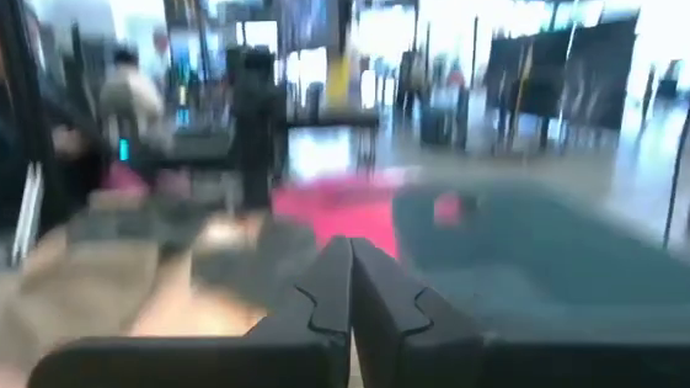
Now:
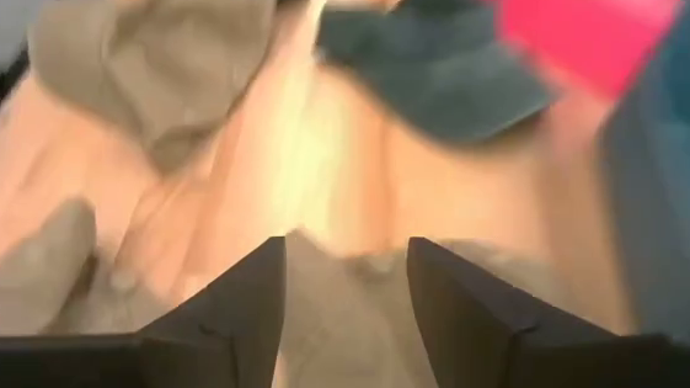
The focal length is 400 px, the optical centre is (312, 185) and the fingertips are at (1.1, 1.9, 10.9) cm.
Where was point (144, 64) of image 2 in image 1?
[44, 304]
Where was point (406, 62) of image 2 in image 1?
[258, 272]
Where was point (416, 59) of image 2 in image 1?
[265, 269]
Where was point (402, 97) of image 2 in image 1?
[258, 295]
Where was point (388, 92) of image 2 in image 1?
[247, 295]
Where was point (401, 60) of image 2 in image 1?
[255, 272]
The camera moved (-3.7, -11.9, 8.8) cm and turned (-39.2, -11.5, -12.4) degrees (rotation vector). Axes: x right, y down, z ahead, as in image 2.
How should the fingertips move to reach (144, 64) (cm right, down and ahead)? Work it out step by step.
In image 1: (44, 304)
Lens distortion: small
Without the rotation = (44, 304) rotated by (39.2, 11.5, 12.4) degrees = (145, -31)
Disparity in y = -31 − 64 = -95 px
Pixels from centre = -31 − 185 = -216 px
Depth = (focal length × move down − pixels from centre × move ahead) ÷ disparity = (400 × (-11.9) − (-216) × 8.8) ÷ (-95) = (-4760 − (-1900.8)) ÷ (-95) = -2859.2 ÷ (-95) = 30.1 cm
Right of the camera ≈ -12.8 cm
Down from the camera ≈ -9.2 cm
Offset = (right, down, depth) − fingertips = (-12.8, -9.2, 30.1) − (1.1, 1.9, 10.9) = (-13.9, -11.1, 19.2) cm
Between the fingers? no
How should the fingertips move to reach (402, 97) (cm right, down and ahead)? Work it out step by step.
In image 1: (258, 295)
Lens distortion: small
Without the rotation = (258, 295) rotated by (39.2, 11.5, 12.4) degrees = (349, 4)
Disparity in y = 4 − 97 = -93 px
Pixels from centre = 4 − 185 = -181 px
Depth = (focal length × move down − pixels from centre × move ahead) ÷ disparity = (400 × (-11.9) − (-181) × 8.8) ÷ (-93) = (-4760 − (-1592.8)) ÷ (-93) = -3167.2 ÷ (-93) = 34.1 cm
Right of the camera = (x − centre x) × depth ÷ focal length = (402 − 312) × 34.1 ÷ 400 = 7.7 cm
Down from the camera = (y − centre y) × depth ÷ focal length = (97 − 185) × 34.1 ÷ 400 = -7.5 cm
Offset = (right, down, depth) − fingertips = (7.7, -7.5, 34.1) − (1.1, 1.9, 10.9) = (6.6, -9.4, 23.2) cm
Between the fingers? no
